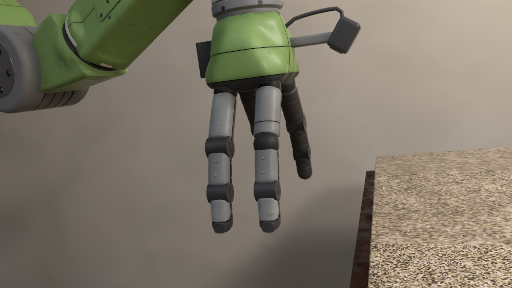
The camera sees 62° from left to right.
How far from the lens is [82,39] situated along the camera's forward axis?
1.344ft

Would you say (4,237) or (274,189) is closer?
(274,189)

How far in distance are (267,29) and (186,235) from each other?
1612 mm

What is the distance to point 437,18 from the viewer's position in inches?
56.11

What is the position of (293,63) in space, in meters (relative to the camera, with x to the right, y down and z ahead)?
(0.031, -0.067, 0.355)

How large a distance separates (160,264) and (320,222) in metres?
0.754

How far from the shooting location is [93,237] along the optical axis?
198.2 cm

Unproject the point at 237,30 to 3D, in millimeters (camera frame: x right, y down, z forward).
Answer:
(-14, -87, 327)

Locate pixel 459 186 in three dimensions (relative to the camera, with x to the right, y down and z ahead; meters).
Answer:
(0.391, 0.082, 0.823)

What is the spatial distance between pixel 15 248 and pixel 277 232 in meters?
1.356

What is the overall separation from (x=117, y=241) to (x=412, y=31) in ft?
4.951

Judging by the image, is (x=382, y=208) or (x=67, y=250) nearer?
(x=382, y=208)

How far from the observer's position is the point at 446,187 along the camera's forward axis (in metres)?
0.827

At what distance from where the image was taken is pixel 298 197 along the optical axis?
167.1cm

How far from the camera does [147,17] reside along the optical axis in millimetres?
397

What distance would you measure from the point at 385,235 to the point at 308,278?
1.158 metres

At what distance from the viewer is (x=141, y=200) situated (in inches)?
73.77

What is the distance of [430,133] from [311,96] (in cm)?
43.7

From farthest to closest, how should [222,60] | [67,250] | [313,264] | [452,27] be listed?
[67,250], [313,264], [452,27], [222,60]

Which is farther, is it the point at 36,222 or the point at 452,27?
the point at 36,222

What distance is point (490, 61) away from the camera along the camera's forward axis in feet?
4.607

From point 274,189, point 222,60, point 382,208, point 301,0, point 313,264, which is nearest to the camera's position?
point 274,189

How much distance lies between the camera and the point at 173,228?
6.082ft
